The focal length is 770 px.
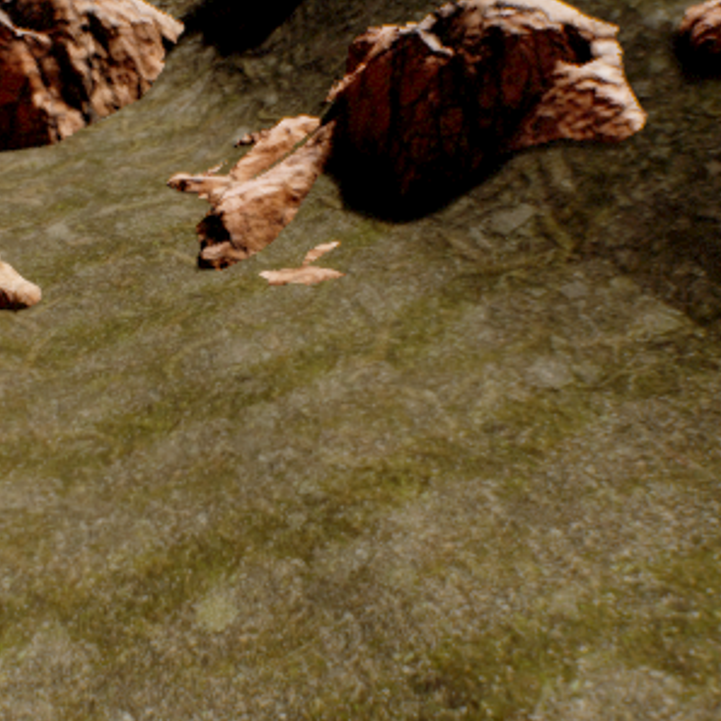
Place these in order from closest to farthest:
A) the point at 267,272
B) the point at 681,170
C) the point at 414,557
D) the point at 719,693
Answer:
the point at 719,693 < the point at 414,557 < the point at 681,170 < the point at 267,272

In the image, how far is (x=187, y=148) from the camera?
73.8ft

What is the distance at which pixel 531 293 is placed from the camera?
14912 millimetres

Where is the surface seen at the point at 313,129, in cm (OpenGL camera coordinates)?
(-138, 640, -2098)

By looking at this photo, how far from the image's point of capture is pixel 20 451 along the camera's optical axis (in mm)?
12802

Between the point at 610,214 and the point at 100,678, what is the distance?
1175cm

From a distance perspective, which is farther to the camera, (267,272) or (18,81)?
(18,81)

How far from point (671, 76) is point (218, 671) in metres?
14.1

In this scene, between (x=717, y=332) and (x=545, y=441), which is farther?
(x=717, y=332)

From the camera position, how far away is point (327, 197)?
60.7 ft

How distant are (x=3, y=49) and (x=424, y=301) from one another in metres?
17.8

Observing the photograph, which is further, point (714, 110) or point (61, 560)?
point (714, 110)

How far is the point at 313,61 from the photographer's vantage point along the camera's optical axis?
23488 millimetres

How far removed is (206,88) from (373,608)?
1972 centimetres

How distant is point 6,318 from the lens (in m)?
15.8

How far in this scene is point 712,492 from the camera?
1164cm

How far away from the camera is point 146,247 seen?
18.0m

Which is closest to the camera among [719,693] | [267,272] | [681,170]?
[719,693]

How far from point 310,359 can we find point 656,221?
6536mm

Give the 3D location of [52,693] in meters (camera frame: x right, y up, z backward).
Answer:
(-3.98, -4.23, -9.71)

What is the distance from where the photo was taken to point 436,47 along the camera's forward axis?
1836 centimetres

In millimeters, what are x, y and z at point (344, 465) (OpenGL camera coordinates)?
(-354, -1570, -12357)

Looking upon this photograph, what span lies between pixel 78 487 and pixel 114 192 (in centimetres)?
1086
